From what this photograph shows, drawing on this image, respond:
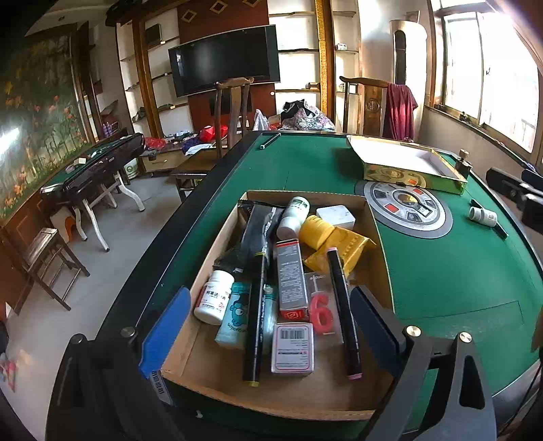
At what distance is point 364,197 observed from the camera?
1.006 feet

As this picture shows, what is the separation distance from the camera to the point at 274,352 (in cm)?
15.0

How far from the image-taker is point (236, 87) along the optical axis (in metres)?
0.925

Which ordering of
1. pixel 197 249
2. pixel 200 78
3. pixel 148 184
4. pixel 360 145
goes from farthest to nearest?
pixel 148 184 > pixel 200 78 > pixel 360 145 > pixel 197 249

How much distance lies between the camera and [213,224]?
1.126 feet

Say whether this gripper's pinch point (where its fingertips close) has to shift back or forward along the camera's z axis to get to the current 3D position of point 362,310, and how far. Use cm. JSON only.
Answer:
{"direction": "back", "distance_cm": 4.0}

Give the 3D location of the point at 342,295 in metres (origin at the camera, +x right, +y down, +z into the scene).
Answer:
(0.072, 0.067, 0.193)

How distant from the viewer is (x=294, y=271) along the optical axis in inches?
8.57

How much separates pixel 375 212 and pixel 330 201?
9.2cm

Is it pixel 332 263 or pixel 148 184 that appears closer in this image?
pixel 332 263

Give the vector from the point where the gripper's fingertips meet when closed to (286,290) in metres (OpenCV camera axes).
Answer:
(0.016, 0.027, 0.072)

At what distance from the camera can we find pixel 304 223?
268 millimetres

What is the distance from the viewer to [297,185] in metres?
0.422

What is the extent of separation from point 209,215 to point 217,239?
0.114m

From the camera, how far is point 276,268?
243mm

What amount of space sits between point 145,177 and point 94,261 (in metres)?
1.463

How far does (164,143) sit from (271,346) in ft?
8.957

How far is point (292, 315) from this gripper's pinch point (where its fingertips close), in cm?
8.3

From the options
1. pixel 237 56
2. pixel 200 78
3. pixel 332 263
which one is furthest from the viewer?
pixel 200 78

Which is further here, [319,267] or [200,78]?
[200,78]

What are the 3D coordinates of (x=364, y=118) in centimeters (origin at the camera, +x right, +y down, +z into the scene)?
(61.7, -72.4, 114.1)

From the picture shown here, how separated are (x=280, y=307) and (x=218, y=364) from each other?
8.8 cm

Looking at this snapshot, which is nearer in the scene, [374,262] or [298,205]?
[374,262]

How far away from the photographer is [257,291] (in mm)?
200

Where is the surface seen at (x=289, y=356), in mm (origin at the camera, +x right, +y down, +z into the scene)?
(16, 104, 147)

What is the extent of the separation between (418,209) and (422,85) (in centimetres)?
195.4

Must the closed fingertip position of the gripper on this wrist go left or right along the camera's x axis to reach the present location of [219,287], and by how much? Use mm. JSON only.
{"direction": "left", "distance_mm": 54}
